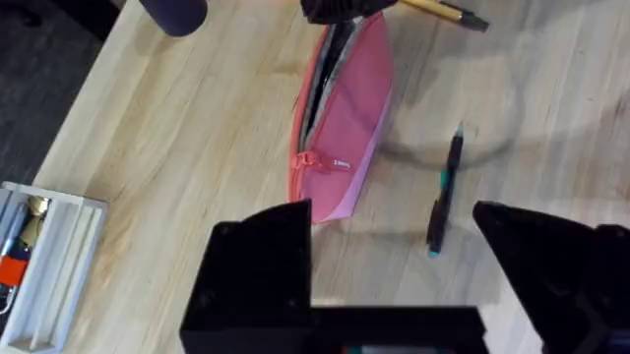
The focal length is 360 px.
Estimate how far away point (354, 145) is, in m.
0.358
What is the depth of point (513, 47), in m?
0.409
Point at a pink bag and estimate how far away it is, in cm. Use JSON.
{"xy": [346, 87], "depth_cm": 35.1}
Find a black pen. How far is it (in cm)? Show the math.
Position in the image: (438, 220)
Edge pixels: (430, 257), (458, 128)
Span in the image = √((458 - 430)² + (257 - 128)²) = 132 px
Physical span ≈ 14.5 cm
Distance = focal length · physical span / span in the image = 360 · 14.5 / 132 = 39.5 cm
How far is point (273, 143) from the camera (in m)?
0.437
